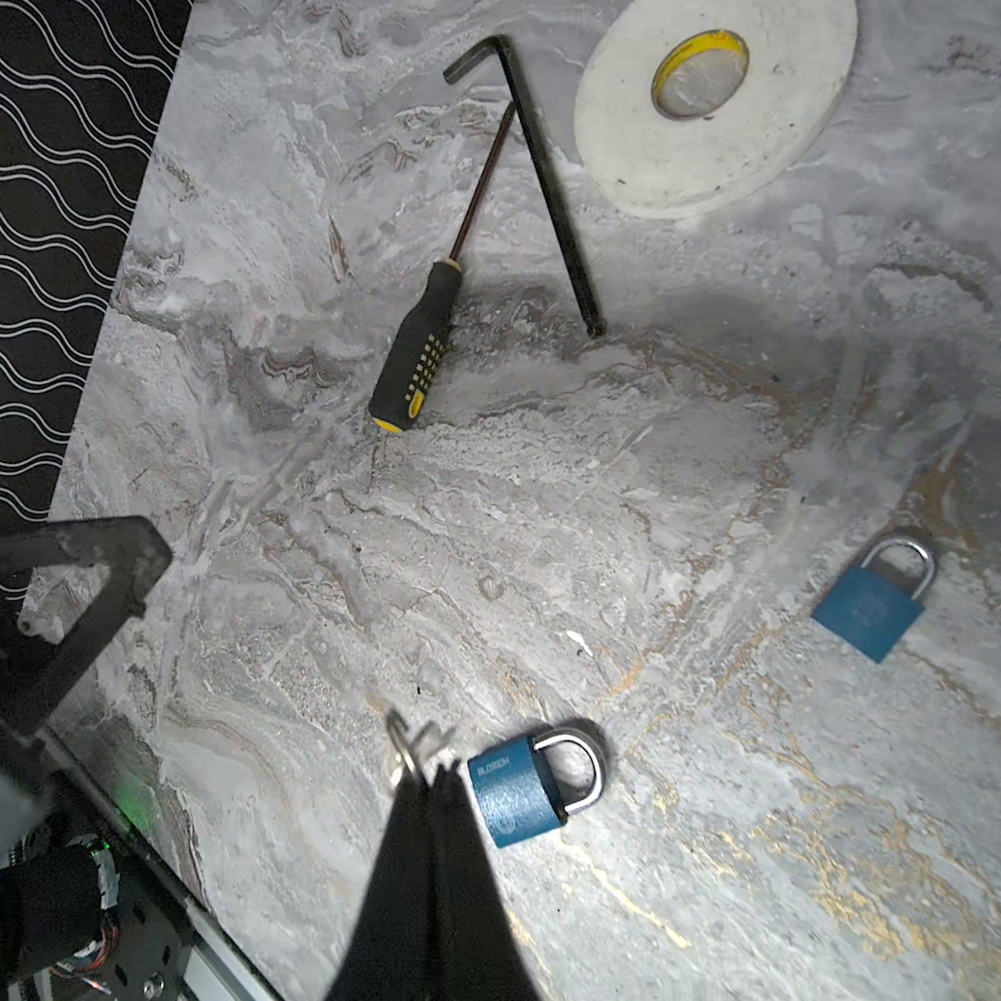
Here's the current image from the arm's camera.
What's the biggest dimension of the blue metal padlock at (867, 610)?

43 mm.

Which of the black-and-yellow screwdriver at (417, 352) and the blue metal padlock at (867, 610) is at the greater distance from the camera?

The black-and-yellow screwdriver.

